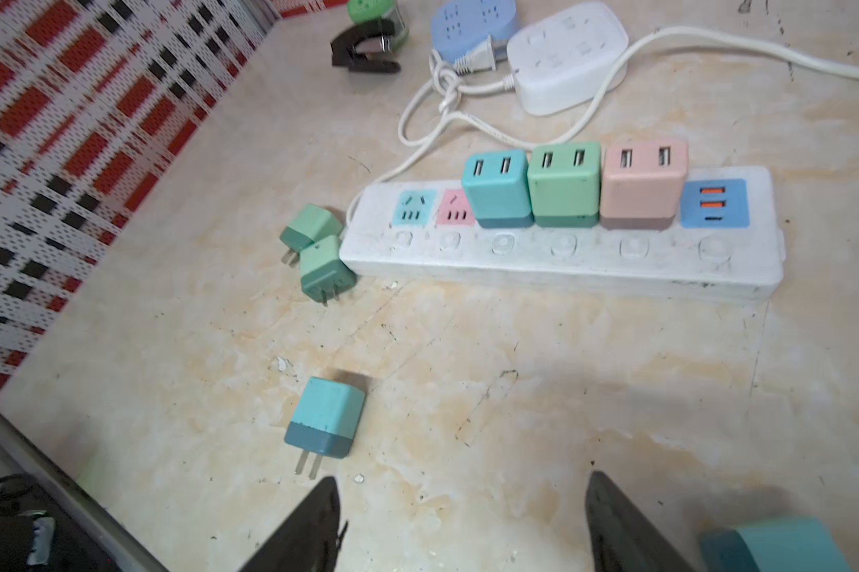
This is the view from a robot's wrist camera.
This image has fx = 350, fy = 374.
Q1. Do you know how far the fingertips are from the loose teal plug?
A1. Around 17.2 cm, I'd say.

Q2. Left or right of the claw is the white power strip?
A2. From what I can see, right.

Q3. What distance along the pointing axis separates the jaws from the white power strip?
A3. 15.0 cm in the pointing direction.

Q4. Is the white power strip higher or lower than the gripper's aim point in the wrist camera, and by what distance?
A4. I'd say 0.7 cm up.

